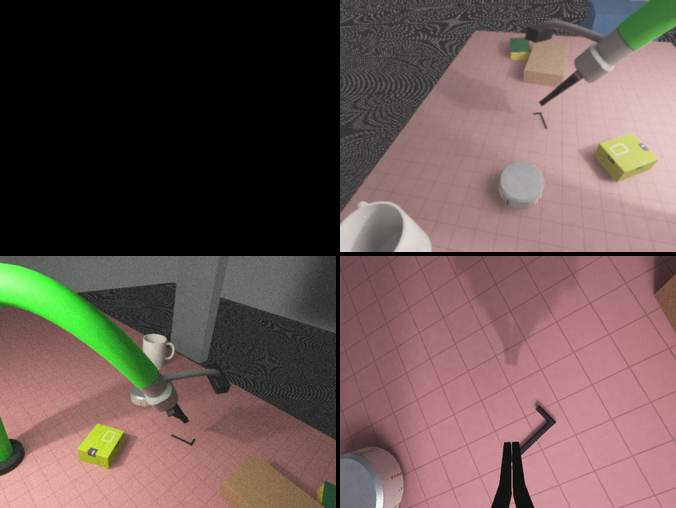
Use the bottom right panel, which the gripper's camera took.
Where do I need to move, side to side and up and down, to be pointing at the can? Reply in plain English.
Relative to where the gripper currently aims, the can lies 141 mm to the left and 71 mm down.
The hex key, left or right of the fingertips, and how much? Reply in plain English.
The lateral move that lines the hand up with the hex key is 28 mm to the right.
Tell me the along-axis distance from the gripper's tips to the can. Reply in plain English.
Depth-wise, along the approach, the can lies in front of the fingers by 21 mm.
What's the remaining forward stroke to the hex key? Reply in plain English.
The along-axis distance from the fingertips to the hex key works out to 42 mm.
